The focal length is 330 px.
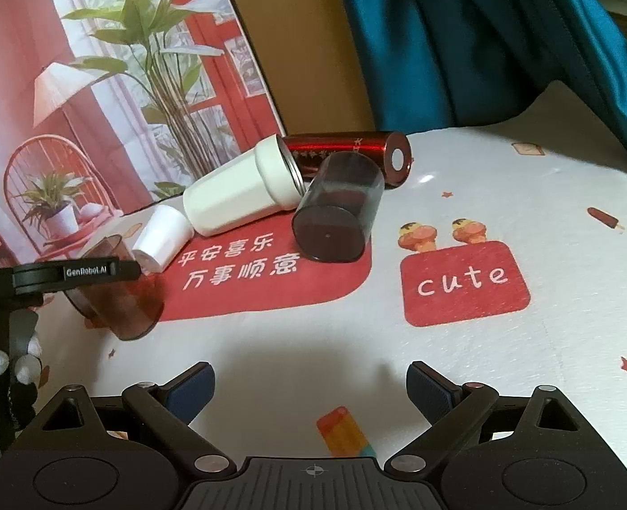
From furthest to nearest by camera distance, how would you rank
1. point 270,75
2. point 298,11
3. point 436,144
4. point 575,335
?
1. point 270,75
2. point 298,11
3. point 436,144
4. point 575,335

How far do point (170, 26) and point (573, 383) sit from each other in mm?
849

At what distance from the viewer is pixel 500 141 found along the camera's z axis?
1.263ft

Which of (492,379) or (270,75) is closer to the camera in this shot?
(492,379)

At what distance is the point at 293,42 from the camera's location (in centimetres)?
52.2

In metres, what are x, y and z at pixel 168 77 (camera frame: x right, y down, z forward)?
(-0.322, -0.408, 0.626)

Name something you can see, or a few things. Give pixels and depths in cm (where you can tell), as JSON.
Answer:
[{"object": "large white cup", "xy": [241, 193], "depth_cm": 35.4}, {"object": "small white cup", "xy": [163, 238], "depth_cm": 36.8}, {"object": "red can", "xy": [328, 145]}, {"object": "red mat", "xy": [273, 278], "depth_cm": 30.4}, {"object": "dark smoky cup", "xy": [338, 212], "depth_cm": 25.8}]

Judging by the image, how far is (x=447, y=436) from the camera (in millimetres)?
61

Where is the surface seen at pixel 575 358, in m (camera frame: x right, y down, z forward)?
(0.160, 0.058, 0.148)

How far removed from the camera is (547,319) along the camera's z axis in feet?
0.580

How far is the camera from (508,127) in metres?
0.412

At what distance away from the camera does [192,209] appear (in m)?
0.367

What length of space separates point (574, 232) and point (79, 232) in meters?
1.114

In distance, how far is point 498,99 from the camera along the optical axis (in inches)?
16.14

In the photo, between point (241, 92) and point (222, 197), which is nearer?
point (222, 197)

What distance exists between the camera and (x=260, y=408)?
0.658ft

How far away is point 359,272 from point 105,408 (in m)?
0.224
